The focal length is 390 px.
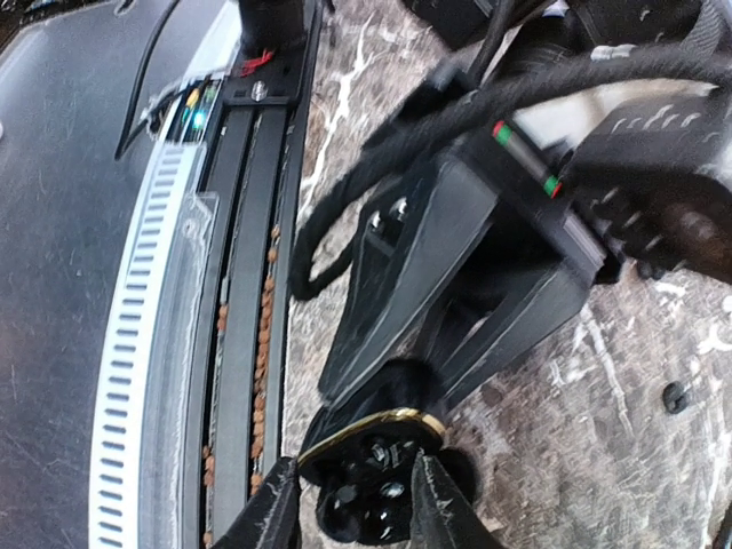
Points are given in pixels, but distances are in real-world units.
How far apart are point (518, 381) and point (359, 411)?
17.1cm

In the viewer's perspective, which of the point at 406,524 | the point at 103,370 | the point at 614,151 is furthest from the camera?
the point at 103,370

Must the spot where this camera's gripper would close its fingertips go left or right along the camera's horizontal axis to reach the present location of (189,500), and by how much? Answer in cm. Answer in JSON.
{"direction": "left", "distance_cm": 10.0}

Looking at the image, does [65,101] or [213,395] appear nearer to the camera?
[213,395]

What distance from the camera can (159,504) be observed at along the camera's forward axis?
189 mm

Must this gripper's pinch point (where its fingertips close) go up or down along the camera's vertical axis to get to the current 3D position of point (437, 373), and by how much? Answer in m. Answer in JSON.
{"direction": "up", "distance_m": 0.023}

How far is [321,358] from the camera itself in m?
0.234

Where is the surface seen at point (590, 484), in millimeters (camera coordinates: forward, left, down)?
(204, -158, 140)

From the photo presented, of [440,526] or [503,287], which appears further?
[503,287]

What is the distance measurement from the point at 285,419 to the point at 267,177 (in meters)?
0.174

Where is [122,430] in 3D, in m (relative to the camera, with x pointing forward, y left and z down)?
(0.205, 0.147, 0.099)

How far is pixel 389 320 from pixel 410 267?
0.051 ft

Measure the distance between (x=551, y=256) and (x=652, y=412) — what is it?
22.4 centimetres

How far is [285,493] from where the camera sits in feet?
0.250

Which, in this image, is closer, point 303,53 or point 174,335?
point 174,335

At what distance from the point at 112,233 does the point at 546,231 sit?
0.285 meters

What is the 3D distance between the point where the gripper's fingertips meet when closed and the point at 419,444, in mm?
18

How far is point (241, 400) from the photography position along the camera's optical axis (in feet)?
0.728

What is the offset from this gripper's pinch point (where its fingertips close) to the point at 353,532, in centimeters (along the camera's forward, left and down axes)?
(0.5, 0.1, 2.4)

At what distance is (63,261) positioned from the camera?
0.247 metres

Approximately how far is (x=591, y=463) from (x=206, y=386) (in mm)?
259

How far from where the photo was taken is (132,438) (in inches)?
8.02

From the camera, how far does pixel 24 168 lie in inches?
11.12

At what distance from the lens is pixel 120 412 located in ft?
0.688

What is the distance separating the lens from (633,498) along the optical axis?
0.198m

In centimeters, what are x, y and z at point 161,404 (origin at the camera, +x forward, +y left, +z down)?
(21.5, 12.0, 8.0)

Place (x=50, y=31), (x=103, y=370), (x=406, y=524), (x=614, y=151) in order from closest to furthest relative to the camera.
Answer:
(x=614, y=151) → (x=406, y=524) → (x=103, y=370) → (x=50, y=31)
